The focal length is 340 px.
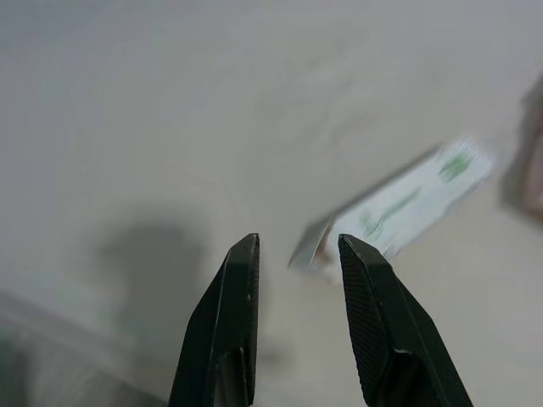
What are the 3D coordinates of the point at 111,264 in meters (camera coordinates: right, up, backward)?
(-0.101, -0.041, -0.217)

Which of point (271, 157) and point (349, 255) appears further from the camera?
point (271, 157)

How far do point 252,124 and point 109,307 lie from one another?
16.1 cm

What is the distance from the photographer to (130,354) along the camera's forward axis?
0.672ft

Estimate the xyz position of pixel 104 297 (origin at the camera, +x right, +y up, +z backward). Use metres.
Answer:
(-0.102, -0.060, -0.209)

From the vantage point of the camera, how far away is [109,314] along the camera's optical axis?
0.677 ft

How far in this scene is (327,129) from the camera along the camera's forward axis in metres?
0.264

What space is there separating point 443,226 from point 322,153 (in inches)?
3.79

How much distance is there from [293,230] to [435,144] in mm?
128

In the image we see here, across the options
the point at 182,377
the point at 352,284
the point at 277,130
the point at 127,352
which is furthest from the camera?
the point at 277,130

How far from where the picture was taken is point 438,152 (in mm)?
249

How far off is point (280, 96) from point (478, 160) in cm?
15.7

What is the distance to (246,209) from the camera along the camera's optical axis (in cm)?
23.3

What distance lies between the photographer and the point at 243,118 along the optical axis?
0.885 ft

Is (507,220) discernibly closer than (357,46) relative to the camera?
Yes

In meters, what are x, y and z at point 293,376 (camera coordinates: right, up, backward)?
(0.011, -0.089, -0.172)

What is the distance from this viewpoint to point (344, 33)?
0.318 m

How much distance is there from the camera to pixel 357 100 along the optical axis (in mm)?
278

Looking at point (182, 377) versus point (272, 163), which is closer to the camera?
point (182, 377)

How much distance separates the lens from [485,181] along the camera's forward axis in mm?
243

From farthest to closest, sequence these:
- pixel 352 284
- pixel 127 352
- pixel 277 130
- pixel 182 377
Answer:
1. pixel 277 130
2. pixel 127 352
3. pixel 352 284
4. pixel 182 377

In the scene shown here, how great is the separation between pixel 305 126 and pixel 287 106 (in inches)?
0.97

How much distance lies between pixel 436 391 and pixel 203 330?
0.045m
